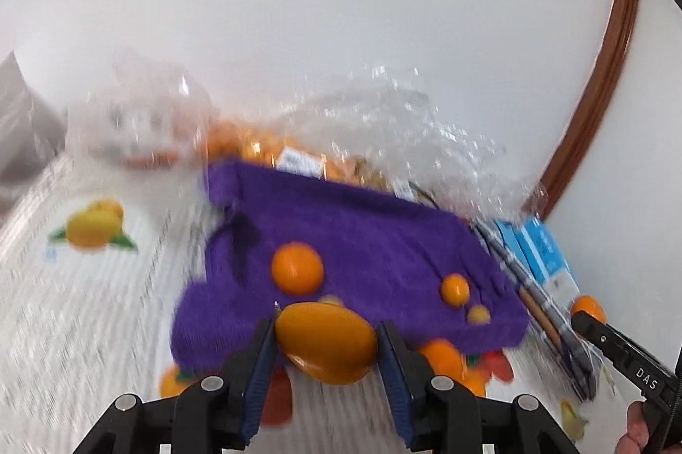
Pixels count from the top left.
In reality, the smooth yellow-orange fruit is 4 centimetres wide.
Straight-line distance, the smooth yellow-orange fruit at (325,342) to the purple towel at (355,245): 22 centimetres.
